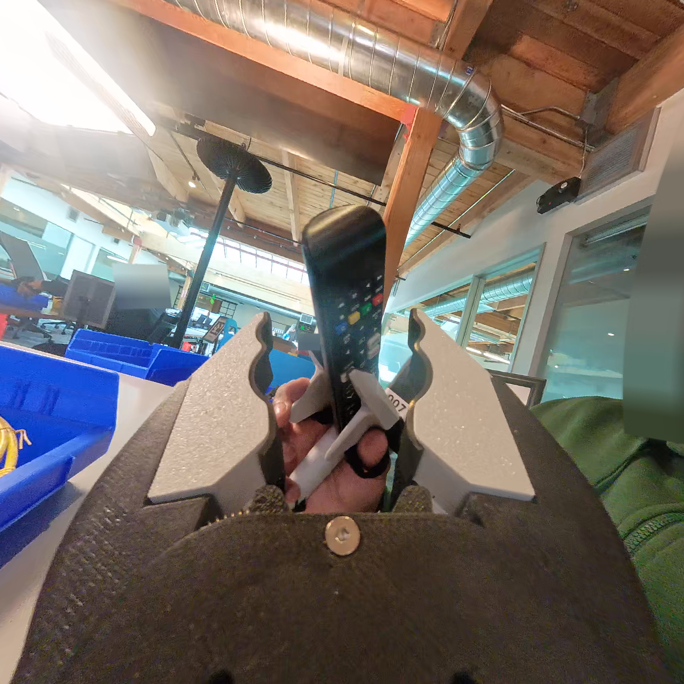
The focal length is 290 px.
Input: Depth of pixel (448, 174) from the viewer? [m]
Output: 2.23 metres.
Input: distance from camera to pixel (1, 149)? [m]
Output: 4.04 metres.
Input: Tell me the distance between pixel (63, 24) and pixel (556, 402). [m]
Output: 3.47 metres.
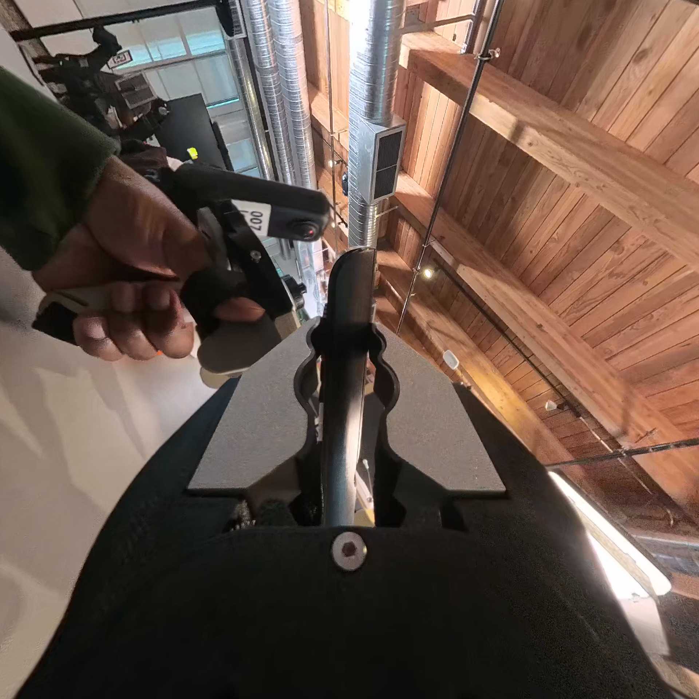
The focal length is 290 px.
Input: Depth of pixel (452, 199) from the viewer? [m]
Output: 3.22 metres.
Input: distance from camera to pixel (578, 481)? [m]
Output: 3.20 metres.
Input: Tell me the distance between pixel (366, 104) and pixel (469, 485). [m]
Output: 3.17 metres.
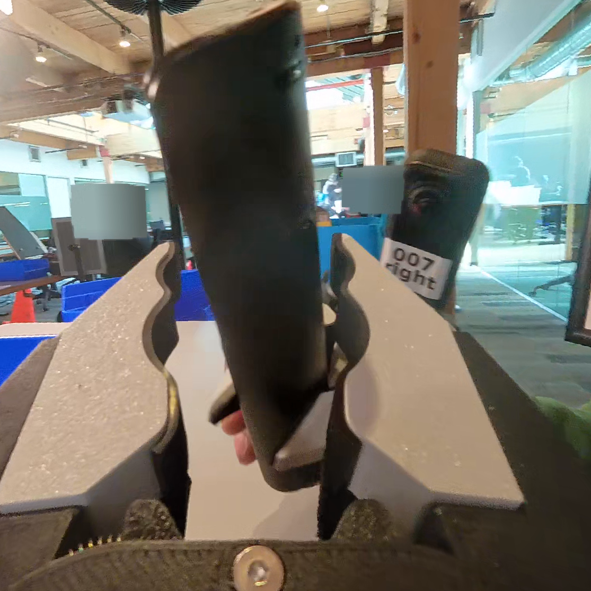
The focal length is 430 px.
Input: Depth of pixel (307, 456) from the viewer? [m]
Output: 0.14 metres.
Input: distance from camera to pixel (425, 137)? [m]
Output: 1.69 metres.
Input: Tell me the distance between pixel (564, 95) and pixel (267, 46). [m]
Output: 4.44 metres.
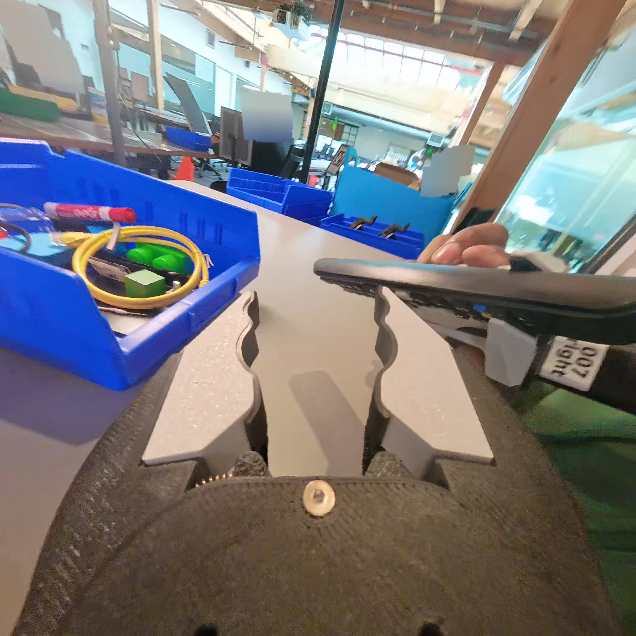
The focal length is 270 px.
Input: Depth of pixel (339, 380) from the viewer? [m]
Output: 0.26 metres.
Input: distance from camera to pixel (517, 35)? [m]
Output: 4.02 metres.
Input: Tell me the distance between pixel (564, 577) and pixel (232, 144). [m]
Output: 2.37 metres.
